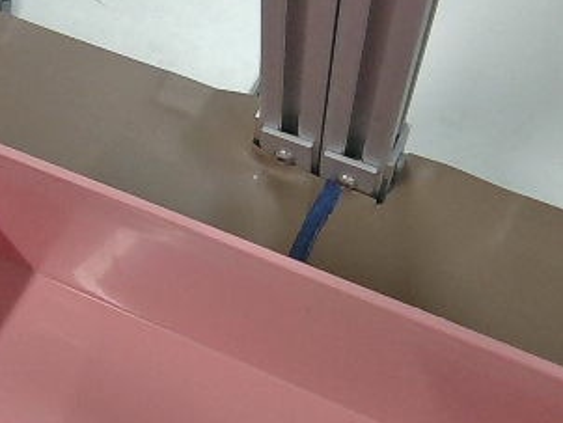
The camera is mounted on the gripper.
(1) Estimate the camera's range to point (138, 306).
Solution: Its depth is about 372 mm.
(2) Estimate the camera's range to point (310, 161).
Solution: Its depth is about 405 mm.
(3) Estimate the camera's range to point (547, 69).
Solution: Its depth is about 547 mm.
